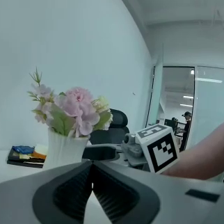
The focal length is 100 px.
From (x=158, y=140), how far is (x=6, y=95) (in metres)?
0.549

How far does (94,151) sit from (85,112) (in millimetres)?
126

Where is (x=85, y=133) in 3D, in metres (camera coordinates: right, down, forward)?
(-0.034, 0.028, 0.129)

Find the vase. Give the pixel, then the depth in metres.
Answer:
(58, 149), 0.136 metres

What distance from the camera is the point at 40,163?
0.340 metres

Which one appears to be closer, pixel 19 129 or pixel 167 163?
pixel 167 163

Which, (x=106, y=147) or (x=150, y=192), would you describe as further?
(x=106, y=147)

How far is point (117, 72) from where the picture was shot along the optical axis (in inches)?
40.76

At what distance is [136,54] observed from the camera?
142.2 centimetres

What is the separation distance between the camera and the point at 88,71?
0.699 m

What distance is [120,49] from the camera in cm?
103.5

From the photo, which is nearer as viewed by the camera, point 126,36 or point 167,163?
point 167,163

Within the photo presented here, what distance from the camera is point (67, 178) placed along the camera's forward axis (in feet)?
0.217

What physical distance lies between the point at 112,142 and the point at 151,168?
2.425 ft

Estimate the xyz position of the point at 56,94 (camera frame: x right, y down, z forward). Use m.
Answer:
(-0.305, -0.100, 0.524)

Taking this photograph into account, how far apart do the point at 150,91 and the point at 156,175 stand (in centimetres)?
233.1

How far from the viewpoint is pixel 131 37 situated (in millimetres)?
1244

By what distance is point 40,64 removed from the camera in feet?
1.357
